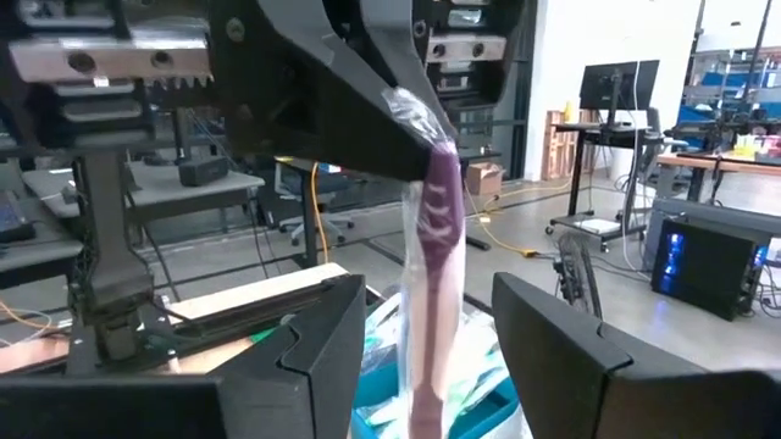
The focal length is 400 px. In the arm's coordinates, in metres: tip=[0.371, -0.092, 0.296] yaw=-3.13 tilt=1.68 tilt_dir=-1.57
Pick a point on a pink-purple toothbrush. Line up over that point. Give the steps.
Pink-purple toothbrush: at (441, 214)
Going straight down, the gripper lands at: (437, 286)
Gap right in the picture: about 0.000 m
Gap up in the picture: about -0.013 m (as if seen from straight overhead; perspective puts the point's pixel above the landing spot)
Picture right, in the arm's axes = (cos(yaw), sin(yaw)) = (cos(-3.13), sin(-3.13)) = (-1.000, -0.012)
Picture up, in the arm's axes = (-sin(yaw), cos(yaw)) = (0.012, -1.000)
Move = gap right * picture right + gap up * picture up = 0.000 * (-1.000, -0.012) + (-0.013) * (0.012, -1.000) = (0.000, 0.013) m
Goal = tip + move = (0.371, -0.092) + (0.000, 0.013) = (0.371, -0.079) m
Distance to move = sqrt(0.000^2 + 0.013^2) = 0.013 m
Lined up before moving (within 0.02 m)? 0.013 < 0.02, so yes
